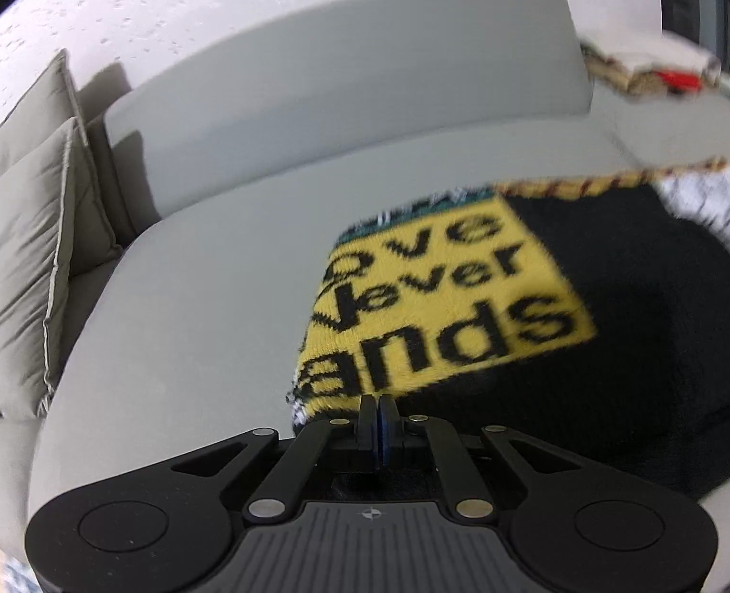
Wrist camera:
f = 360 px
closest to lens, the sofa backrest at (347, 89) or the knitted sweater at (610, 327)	knitted sweater
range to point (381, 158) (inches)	18.0
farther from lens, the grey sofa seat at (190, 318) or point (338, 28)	point (338, 28)
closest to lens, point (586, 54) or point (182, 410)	point (182, 410)
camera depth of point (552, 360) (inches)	5.4
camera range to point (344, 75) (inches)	18.6
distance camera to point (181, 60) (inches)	19.0
